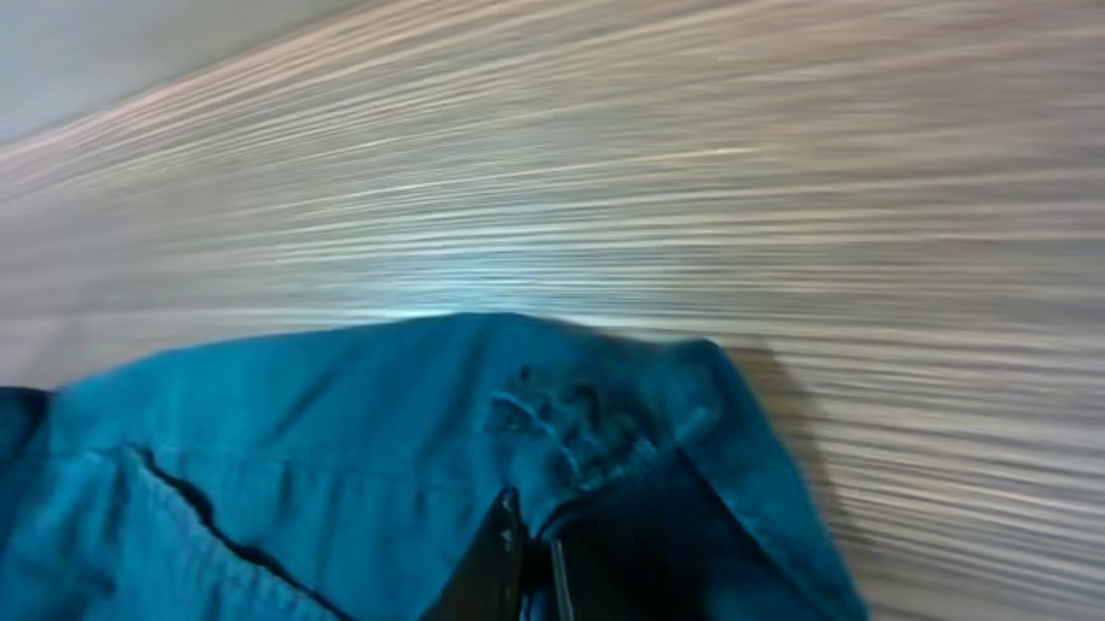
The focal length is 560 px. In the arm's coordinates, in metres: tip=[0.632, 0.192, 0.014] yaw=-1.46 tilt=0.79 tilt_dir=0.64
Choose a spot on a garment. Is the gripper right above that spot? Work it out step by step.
Garment: pixel (259, 476)
Where the gripper would land: (590, 503)
Offset right in the picture ≈ -0.091 m
Offset up in the picture ≈ 0.002 m
Picture right, in the arm's axes = (cos(yaw), sin(yaw)) = (cos(-1.46), sin(-1.46)) = (0.111, -0.994)
Picture up, in the arm's axes = (-sin(yaw), cos(yaw)) = (0.994, 0.111)
Move = offset right × picture right + offset up × picture up = -0.091 × (0.111, -0.994) + 0.002 × (0.994, 0.111) = (-0.008, 0.091) m
Goal = tip + move = (0.632, 0.192) + (-0.008, 0.091) = (0.624, 0.283) m
Length of the move = √((-0.008)² + 0.091²) = 0.091 m
Lined up (within 0.02 m)? 0.091 ≥ 0.02, so no
